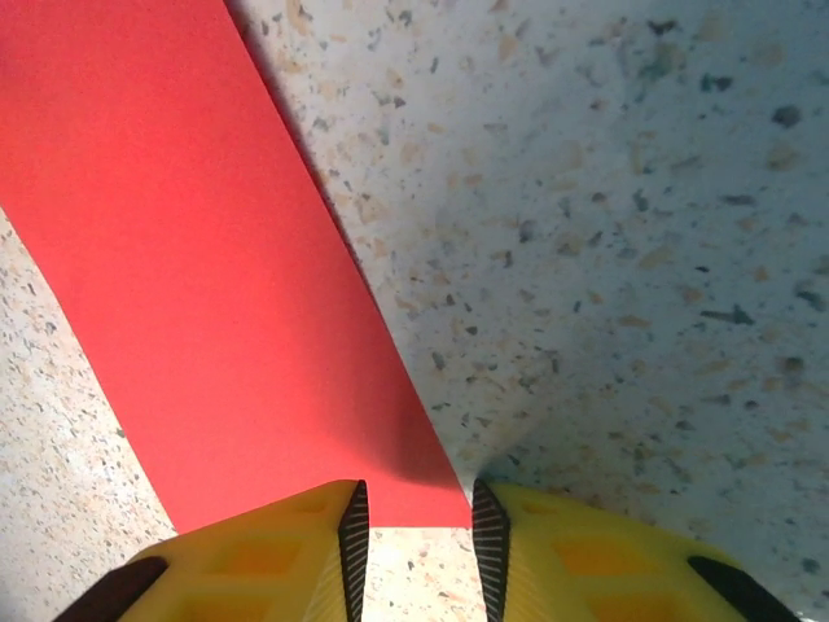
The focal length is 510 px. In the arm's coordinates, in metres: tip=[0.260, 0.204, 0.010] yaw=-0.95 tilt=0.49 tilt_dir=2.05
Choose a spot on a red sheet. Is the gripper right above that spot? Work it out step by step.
Red sheet: at (162, 201)
Where the gripper would land: (434, 489)
Gap right in the image ≈ -0.061 m
Gap up in the image ≈ 0.051 m
Image right, in the arm's axes = (cos(yaw), sin(yaw)) = (cos(-0.95), sin(-0.95)) = (0.582, -0.813)
Image up, in the arm's axes = (-sin(yaw), cos(yaw)) = (0.813, 0.582)
Move = gap right * image right + gap up * image up = -0.061 * (0.582, -0.813) + 0.051 * (0.813, 0.582) = (0.006, 0.079) m
New position = tip + move = (0.260, 0.204) + (0.006, 0.079) = (0.266, 0.283) m
Distance to move = sqrt(0.006^2 + 0.079^2) = 0.079 m
Lined up (within 0.02 m)? 0.079 >= 0.02, so no
